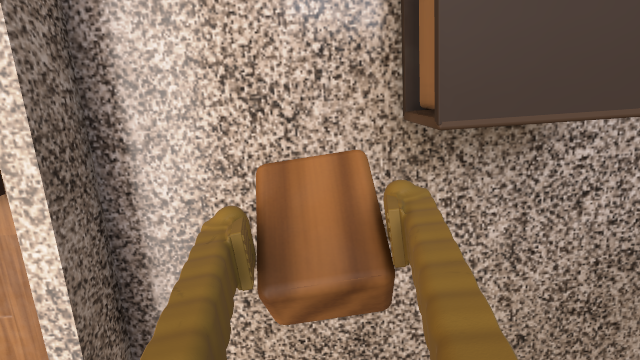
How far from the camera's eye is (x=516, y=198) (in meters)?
0.64

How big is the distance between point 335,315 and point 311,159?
0.10m

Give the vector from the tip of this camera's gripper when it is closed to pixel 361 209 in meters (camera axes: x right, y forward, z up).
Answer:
(0.026, 0.004, 0.010)

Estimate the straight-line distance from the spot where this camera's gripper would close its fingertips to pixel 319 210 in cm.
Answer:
1.2

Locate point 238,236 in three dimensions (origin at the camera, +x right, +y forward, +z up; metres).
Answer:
(-0.042, 0.195, -0.029)

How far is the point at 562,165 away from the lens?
62.4 centimetres

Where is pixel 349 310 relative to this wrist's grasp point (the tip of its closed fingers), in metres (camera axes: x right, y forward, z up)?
(0.019, 0.009, -0.054)

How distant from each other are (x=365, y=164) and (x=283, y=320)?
4.50 inches

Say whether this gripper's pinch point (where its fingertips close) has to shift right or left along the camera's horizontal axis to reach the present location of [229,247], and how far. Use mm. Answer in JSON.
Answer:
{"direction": "left", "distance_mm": 45}

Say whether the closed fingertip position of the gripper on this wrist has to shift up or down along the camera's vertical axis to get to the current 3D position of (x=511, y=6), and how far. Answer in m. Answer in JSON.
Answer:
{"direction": "up", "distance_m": 0.211}

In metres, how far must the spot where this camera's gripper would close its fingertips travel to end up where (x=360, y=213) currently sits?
0.03

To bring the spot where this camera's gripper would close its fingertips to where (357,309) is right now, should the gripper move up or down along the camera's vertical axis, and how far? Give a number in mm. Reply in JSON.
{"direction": "down", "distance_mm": 53}

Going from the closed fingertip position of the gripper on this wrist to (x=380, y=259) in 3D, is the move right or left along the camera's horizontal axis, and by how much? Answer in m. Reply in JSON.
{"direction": "right", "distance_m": 0.035}

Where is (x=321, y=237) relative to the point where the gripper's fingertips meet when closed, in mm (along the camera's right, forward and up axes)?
(2, -5, -6)

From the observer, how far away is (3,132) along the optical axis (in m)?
0.49

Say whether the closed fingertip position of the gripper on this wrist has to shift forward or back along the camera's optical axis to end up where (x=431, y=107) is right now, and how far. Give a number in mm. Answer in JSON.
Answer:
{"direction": "forward", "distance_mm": 289}

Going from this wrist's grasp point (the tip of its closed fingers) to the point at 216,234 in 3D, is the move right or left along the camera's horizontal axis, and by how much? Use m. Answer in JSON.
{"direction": "left", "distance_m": 0.054}

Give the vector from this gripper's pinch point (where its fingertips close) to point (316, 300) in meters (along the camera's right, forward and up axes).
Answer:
(-0.001, -0.012, -0.041)

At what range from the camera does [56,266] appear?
0.53m

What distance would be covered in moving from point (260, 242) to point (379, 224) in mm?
73
